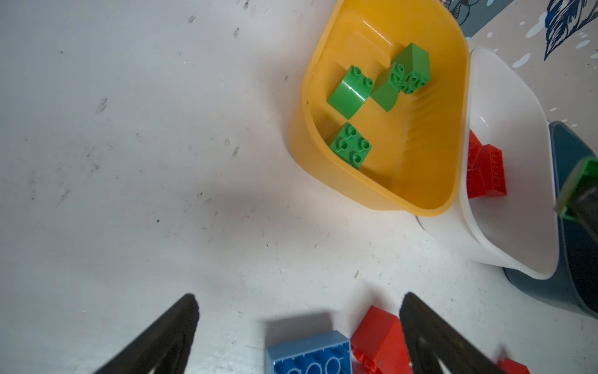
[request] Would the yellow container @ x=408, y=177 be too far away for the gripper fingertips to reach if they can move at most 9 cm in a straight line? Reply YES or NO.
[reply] YES
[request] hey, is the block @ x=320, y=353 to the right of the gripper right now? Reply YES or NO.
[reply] YES
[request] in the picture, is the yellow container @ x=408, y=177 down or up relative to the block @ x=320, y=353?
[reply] up
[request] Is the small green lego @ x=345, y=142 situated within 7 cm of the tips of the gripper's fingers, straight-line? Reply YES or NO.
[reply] NO
